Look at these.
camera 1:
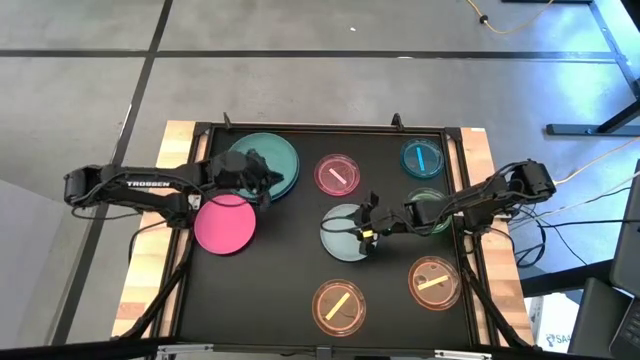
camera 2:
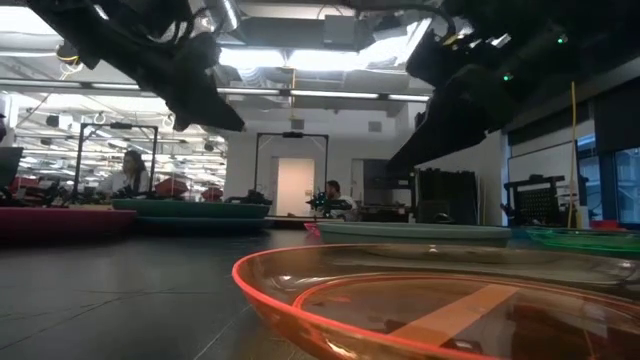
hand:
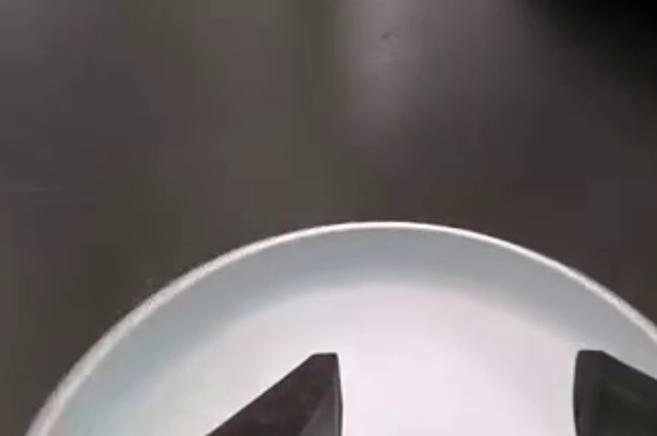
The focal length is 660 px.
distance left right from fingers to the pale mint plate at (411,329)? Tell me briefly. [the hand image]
Should be 0.5 centimeters left.
